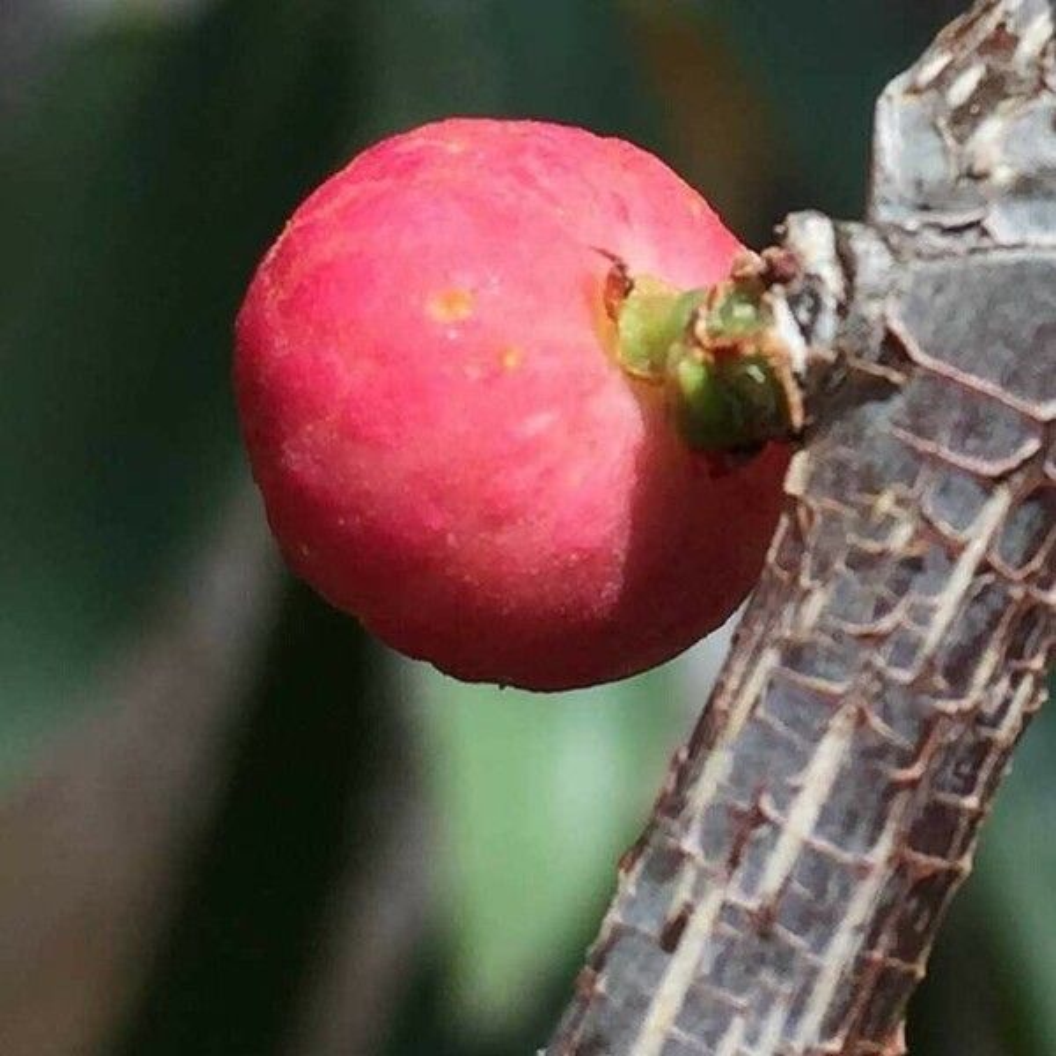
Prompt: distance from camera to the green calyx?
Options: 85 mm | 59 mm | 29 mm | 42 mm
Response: 59 mm

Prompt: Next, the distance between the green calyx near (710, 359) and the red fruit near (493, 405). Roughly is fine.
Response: 4 mm

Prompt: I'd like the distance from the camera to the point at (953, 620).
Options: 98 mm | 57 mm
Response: 57 mm

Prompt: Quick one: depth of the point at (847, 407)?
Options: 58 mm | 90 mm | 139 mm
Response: 58 mm

